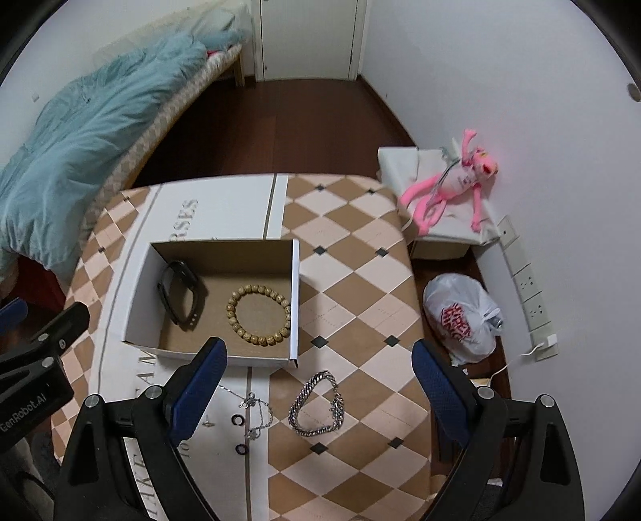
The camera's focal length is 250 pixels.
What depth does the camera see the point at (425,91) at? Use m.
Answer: 0.873 m
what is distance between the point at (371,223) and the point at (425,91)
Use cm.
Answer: 105.3 cm
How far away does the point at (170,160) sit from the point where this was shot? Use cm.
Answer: 110.2 cm
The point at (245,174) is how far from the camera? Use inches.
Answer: 41.1 in
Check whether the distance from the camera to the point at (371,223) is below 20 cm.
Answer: no
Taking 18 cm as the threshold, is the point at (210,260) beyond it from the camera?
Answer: yes
